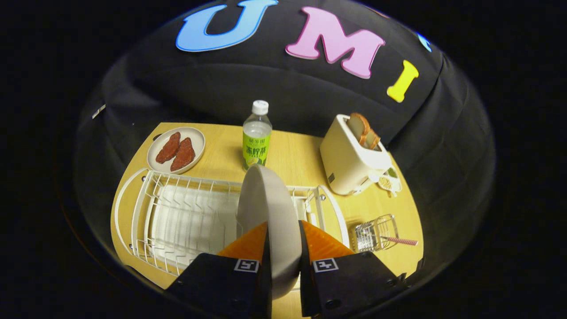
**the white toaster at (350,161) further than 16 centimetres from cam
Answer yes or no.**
Yes.

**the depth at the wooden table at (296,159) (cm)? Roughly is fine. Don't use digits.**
Forty-five centimetres.

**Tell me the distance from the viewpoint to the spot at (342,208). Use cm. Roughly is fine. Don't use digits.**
Thirty-seven centimetres.

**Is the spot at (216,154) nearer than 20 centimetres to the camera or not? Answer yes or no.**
No.

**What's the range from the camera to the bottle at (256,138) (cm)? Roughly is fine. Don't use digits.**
Twenty-eight centimetres.

